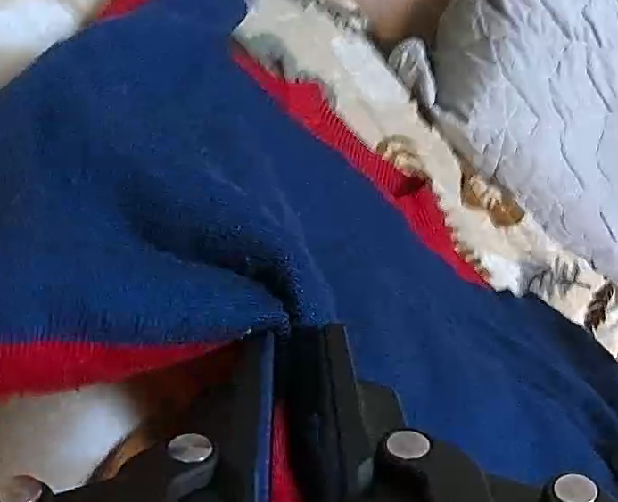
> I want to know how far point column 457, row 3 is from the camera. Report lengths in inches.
21.7 inches
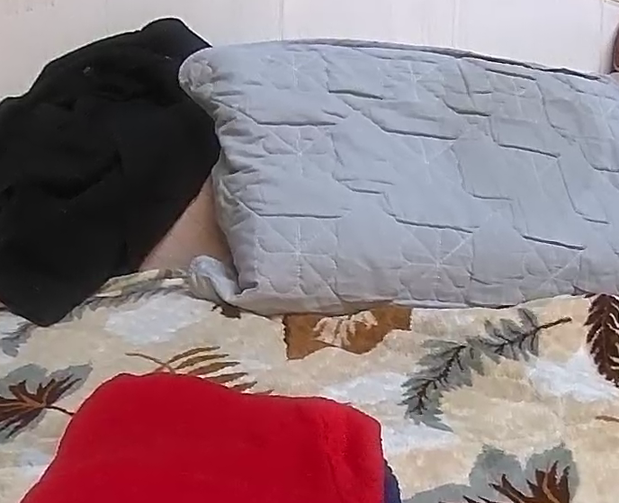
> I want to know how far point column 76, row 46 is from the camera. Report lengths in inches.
35.1 inches
